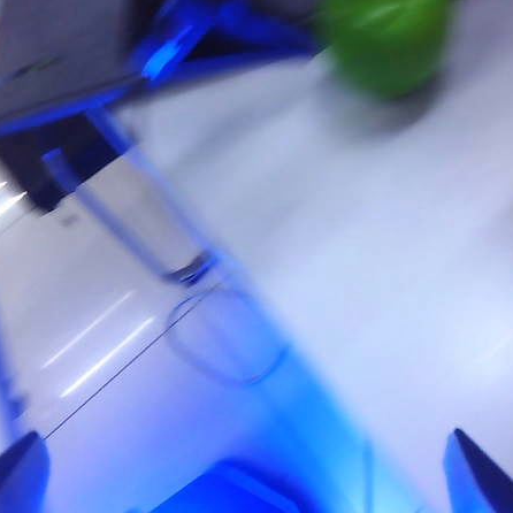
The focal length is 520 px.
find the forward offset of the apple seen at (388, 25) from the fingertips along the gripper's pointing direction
24.3 centimetres
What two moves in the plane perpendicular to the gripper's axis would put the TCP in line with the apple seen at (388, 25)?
right 5.5 centimetres, up 2.9 centimetres
